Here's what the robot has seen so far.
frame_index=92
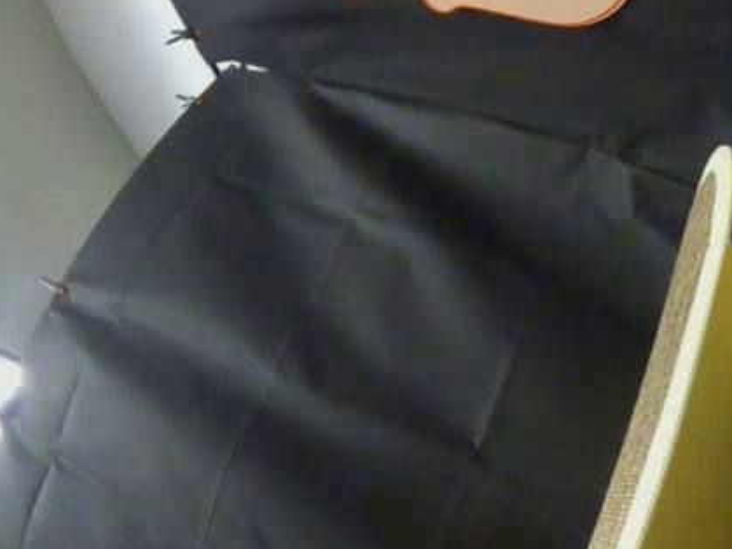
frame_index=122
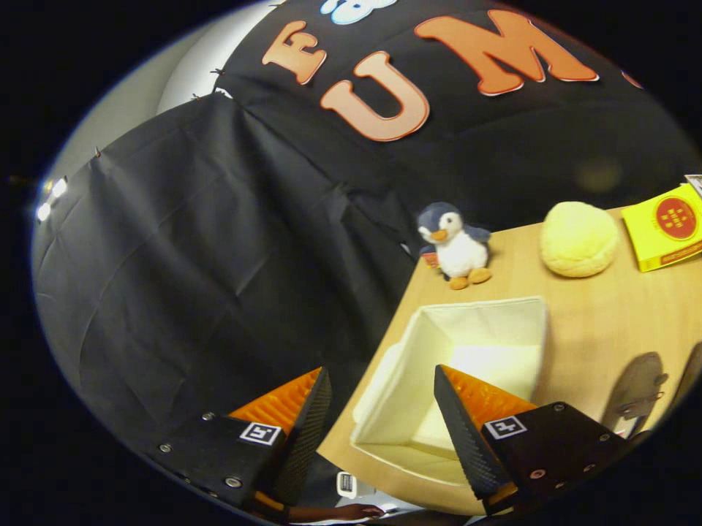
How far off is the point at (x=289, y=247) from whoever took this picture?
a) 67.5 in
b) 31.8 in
b
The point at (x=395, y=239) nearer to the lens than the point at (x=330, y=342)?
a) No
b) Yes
a
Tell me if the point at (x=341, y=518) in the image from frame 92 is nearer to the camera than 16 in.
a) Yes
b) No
b
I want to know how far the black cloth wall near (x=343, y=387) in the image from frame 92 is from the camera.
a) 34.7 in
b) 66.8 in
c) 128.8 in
a
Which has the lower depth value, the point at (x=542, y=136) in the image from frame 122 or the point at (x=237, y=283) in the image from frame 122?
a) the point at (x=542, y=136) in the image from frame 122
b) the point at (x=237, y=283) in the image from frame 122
a
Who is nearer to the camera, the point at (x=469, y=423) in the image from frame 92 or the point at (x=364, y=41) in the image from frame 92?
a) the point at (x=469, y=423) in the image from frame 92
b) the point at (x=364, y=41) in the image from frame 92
a
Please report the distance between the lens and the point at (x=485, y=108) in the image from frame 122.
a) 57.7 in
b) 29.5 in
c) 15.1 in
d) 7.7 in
c
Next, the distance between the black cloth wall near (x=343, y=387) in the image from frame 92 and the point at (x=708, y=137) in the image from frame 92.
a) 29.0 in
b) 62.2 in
a
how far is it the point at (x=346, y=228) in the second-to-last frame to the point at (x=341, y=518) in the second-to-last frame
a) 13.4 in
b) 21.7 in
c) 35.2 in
b
